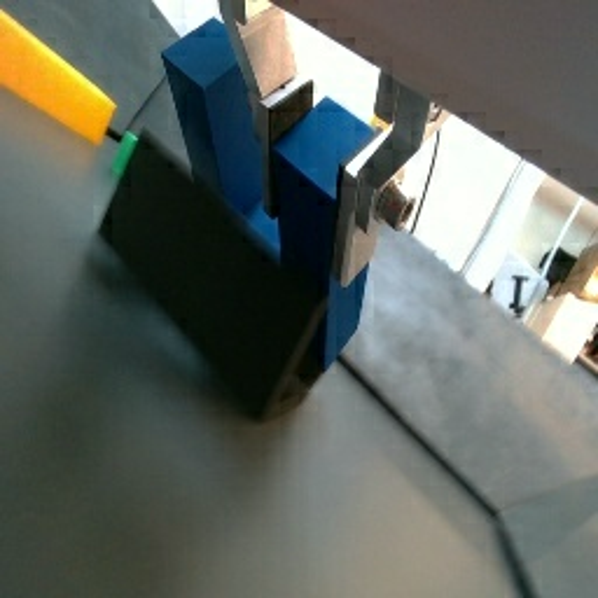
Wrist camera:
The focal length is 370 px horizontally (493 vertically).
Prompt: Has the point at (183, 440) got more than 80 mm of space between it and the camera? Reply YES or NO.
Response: YES

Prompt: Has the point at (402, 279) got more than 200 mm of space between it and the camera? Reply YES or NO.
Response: YES

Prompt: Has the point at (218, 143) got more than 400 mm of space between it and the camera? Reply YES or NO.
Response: NO

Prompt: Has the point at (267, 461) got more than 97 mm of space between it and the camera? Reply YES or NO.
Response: YES

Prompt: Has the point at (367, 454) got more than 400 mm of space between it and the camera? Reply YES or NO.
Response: NO

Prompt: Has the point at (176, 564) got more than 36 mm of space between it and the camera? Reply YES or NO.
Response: YES

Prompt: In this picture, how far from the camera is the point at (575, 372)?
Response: about 417 mm

